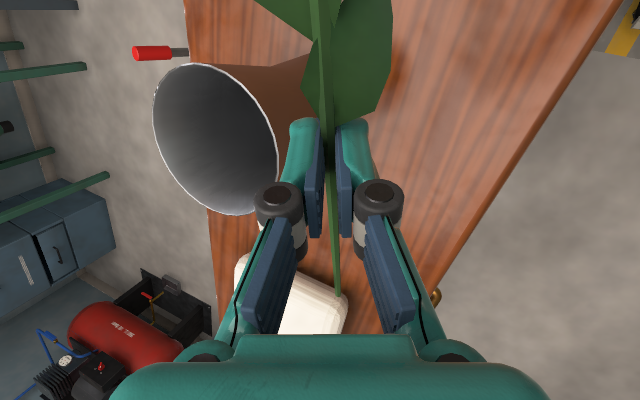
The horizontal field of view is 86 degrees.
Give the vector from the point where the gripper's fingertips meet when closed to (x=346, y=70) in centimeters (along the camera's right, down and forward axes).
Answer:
(0.4, -2.4, -3.2)

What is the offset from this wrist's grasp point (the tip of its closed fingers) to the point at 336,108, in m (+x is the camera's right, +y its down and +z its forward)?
(0.002, -0.017, -0.017)

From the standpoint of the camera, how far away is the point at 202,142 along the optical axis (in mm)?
319

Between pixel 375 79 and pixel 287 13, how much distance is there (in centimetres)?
3.1

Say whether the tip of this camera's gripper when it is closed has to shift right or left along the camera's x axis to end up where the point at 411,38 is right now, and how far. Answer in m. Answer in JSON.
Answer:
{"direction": "right", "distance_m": 0.090}

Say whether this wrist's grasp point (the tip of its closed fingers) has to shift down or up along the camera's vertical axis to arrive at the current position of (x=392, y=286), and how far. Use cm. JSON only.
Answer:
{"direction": "down", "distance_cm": 3.5}

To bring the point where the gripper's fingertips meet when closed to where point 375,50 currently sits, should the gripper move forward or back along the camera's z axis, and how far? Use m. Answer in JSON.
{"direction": "back", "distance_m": 0.040}

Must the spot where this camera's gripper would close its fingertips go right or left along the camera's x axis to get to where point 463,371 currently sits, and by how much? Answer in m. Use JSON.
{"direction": "right", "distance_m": 0.019}

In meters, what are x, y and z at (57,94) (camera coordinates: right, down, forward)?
(-1.558, -0.626, 2.035)

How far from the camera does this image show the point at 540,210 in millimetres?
1160

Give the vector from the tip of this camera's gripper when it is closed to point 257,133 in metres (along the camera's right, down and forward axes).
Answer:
(-0.072, -0.057, 0.236)

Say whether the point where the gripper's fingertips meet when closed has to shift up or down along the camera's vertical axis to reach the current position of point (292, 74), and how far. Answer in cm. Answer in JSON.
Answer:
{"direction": "up", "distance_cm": 9.7}

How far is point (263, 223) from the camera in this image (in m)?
0.103

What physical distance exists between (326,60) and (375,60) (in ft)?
0.046

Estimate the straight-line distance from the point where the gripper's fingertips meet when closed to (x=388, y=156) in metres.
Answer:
0.295

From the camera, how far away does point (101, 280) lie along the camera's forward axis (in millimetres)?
2922

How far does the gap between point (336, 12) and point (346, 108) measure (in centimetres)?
3.4

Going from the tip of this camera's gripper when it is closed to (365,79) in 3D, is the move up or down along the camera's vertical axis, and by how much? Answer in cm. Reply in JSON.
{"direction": "up", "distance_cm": 2.1}

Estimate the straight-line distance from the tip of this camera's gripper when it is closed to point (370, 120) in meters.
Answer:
0.288

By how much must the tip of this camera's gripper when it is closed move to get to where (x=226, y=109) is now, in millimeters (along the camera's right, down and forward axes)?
(-95, -74, 200)
